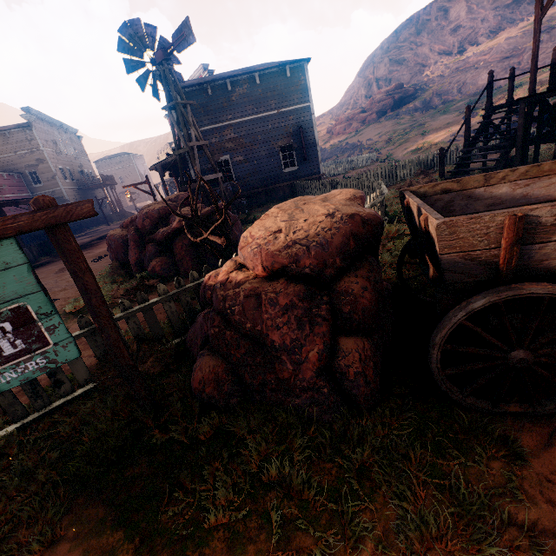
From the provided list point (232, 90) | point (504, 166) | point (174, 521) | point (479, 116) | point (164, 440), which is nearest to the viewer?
point (174, 521)

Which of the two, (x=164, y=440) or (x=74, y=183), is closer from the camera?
(x=164, y=440)

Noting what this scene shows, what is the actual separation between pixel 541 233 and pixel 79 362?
4.77 metres

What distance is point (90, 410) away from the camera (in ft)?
10.5

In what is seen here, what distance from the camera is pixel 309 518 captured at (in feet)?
6.17

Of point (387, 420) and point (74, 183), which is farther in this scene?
point (74, 183)

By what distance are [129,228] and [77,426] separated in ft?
23.3

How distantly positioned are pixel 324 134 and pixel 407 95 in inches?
638

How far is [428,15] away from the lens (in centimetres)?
5700

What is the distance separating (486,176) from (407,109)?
51372 mm

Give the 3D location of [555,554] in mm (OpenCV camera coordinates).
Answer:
(1485, 1480, 1487)

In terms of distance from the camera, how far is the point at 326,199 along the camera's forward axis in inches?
125

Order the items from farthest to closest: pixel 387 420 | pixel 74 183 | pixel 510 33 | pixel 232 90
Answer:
pixel 510 33 > pixel 74 183 > pixel 232 90 > pixel 387 420

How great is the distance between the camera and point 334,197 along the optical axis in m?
3.14

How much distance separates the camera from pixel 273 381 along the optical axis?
265 centimetres

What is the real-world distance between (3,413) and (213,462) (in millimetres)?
3233

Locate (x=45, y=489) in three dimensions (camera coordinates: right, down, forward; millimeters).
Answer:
(-2047, 1864, 2449)

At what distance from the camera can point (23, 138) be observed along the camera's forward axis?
92.7ft

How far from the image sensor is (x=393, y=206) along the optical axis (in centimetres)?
961

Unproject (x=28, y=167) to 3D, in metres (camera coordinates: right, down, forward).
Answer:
(-26.08, -11.57, 29.03)

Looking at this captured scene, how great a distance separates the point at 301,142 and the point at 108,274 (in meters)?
13.3

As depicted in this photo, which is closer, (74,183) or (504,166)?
(504,166)

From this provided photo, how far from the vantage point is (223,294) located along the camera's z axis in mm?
2895
